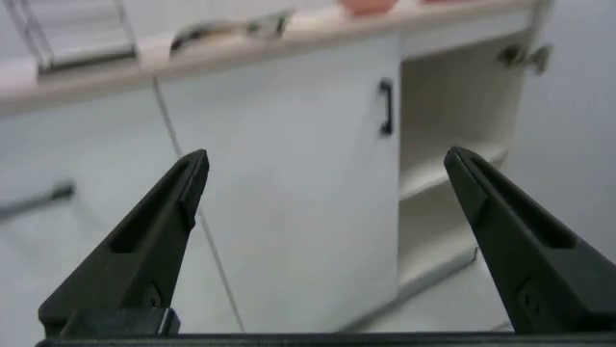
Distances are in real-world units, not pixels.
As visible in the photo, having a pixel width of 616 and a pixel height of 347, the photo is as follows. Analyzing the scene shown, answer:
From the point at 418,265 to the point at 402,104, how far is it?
0.530 metres

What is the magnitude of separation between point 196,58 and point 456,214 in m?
0.928

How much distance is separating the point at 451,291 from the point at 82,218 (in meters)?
0.947

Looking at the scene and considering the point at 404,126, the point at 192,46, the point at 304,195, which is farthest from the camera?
the point at 404,126

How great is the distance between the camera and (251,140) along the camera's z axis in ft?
1.618

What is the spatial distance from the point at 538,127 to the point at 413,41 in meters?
0.429

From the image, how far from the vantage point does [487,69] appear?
79.4cm

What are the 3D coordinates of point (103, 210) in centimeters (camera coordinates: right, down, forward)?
(-28.4, 4.5, 44.3)

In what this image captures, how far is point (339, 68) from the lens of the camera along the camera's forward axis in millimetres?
512

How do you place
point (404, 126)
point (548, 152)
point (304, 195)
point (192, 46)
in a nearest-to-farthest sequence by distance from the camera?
point (192, 46), point (304, 195), point (548, 152), point (404, 126)

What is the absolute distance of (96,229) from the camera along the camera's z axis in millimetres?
449

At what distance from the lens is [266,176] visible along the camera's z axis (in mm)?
529

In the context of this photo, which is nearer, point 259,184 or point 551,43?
point 259,184

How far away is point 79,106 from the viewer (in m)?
0.380

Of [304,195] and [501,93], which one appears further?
[501,93]

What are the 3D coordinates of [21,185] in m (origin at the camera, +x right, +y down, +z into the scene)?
(-0.353, 0.008, 0.392)

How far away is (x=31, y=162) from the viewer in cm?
38.6

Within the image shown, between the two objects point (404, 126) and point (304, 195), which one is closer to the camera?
point (304, 195)

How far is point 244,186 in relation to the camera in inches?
20.41

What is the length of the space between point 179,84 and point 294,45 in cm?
16.8

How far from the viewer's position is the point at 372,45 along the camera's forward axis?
520mm

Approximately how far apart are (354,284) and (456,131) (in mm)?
548

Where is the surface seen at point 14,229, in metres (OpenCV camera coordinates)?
(-0.376, 0.066, 0.408)
